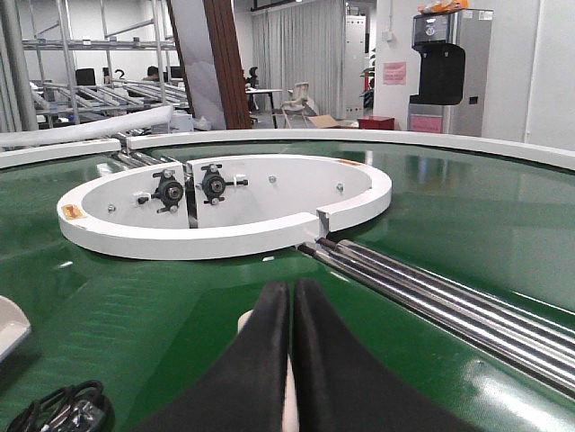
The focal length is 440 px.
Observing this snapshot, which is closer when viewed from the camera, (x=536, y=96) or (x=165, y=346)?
(x=165, y=346)

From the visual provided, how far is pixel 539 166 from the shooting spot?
1.142 m

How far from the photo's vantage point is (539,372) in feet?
1.283

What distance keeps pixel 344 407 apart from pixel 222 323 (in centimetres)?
43.5

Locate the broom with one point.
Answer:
(244,317)

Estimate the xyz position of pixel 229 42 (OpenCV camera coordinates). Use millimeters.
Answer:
(-263, -715, 2032)

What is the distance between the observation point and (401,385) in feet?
0.228

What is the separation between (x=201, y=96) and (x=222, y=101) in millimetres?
269

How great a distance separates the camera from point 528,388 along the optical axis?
37.2 cm

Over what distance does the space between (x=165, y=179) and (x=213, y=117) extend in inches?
49.54

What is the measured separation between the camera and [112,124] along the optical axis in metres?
1.905

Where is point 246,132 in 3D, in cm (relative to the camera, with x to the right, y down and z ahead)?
(-16.1, -26.4, 175.2)

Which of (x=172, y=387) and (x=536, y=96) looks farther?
(x=536, y=96)

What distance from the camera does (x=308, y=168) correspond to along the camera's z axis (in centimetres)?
113.4

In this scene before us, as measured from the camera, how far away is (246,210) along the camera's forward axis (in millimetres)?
1178

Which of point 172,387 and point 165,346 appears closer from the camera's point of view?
point 172,387

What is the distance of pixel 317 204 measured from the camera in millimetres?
1120

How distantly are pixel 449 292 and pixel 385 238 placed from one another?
193mm
